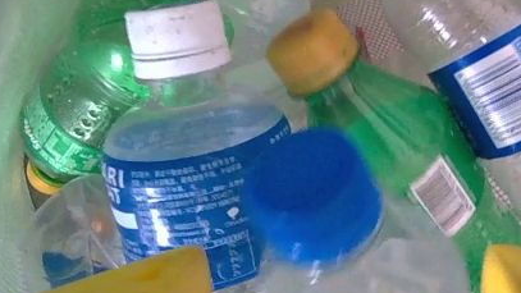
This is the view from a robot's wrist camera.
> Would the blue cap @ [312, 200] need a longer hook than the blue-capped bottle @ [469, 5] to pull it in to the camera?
no
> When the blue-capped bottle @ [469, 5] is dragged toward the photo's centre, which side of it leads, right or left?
left
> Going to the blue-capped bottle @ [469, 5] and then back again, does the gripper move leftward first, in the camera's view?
no
